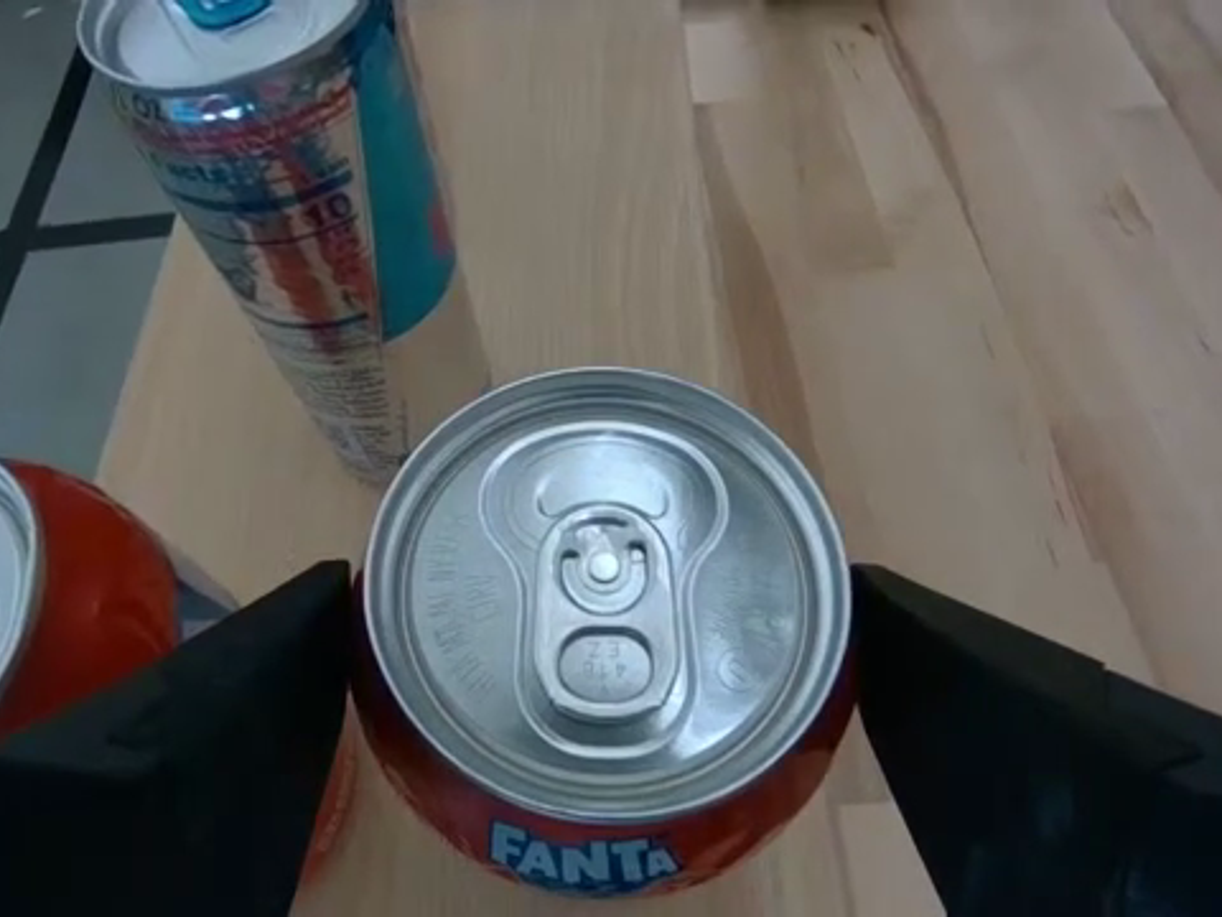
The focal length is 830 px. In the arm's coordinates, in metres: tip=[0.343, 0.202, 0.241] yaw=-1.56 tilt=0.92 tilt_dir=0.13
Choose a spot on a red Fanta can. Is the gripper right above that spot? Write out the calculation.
Red Fanta can: pixel (602, 635)
Where the gripper would land: (621, 610)
Gap right in the picture ≈ -0.001 m
Gap up in the picture ≈ -0.010 m
Picture right, in the arm's axes = (cos(yaw), sin(yaw)) = (cos(-1.56), sin(-1.56)) = (0.011, -1.000)
Picture up, in the arm's axes = (-sin(yaw), cos(yaw)) = (1.000, 0.011)
Move = gap right × picture right + gap up × picture up = -0.001 × (0.011, -1.000) + (-0.010) × (1.000, 0.011) = (-0.010, 0.001) m
Goal = tip + move = (0.343, 0.202) + (-0.010, 0.001) = (0.333, 0.203) m
Distance to move = √((-0.010)² + 0.001²) = 0.010 m
Lined up (within 0.02 m)? 0.010 < 0.02, so yes
